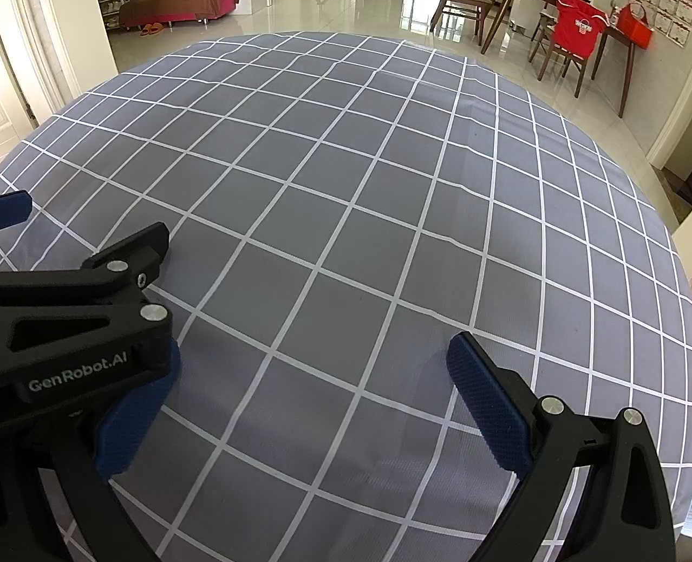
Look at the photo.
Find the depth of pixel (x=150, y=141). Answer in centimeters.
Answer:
Estimated at 20.9 centimeters.
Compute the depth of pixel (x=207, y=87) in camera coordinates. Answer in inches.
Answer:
Roughly 10.2 inches from the viewpoint.
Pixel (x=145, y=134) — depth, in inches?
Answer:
That's 8.4 inches.
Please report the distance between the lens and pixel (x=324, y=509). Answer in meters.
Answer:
I'd say 0.087 meters.
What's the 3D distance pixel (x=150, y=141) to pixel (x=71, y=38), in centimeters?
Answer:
Approximately 143.7 centimeters.
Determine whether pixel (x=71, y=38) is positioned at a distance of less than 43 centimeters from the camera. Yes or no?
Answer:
No.
